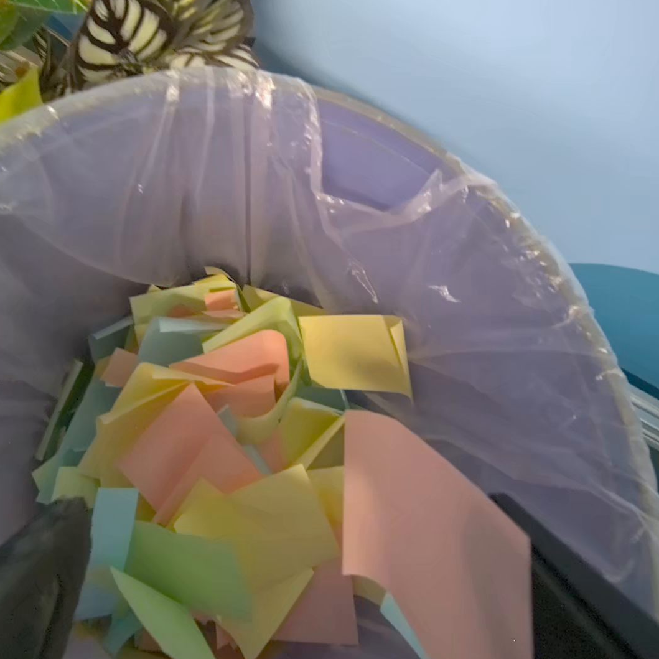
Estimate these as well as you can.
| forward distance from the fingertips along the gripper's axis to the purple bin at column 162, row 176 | 4.7 in |
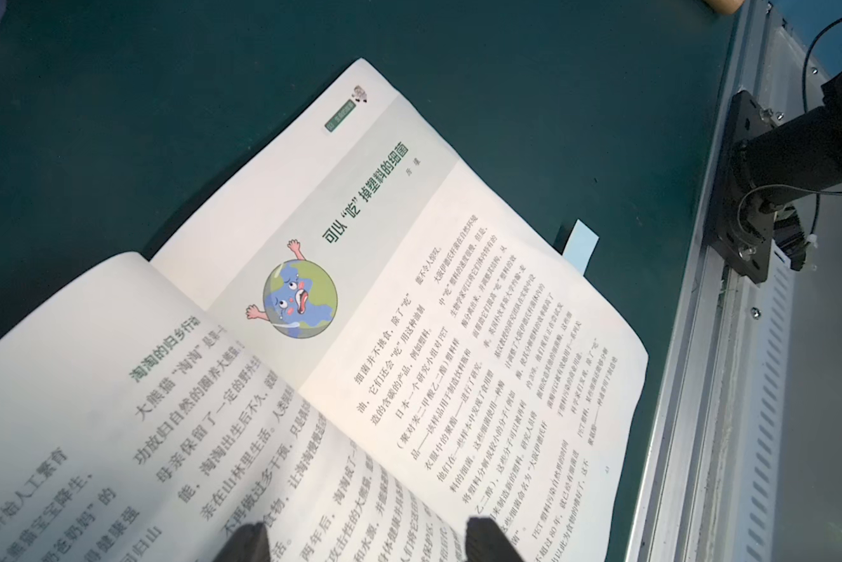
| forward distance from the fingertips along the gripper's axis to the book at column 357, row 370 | 3.6 in |
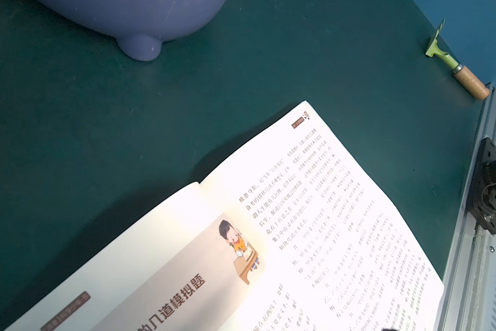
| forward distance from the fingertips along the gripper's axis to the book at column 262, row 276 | 2.8 in |
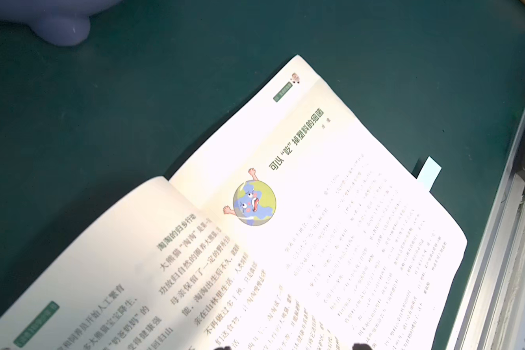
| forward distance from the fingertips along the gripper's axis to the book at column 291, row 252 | 4.1 in |
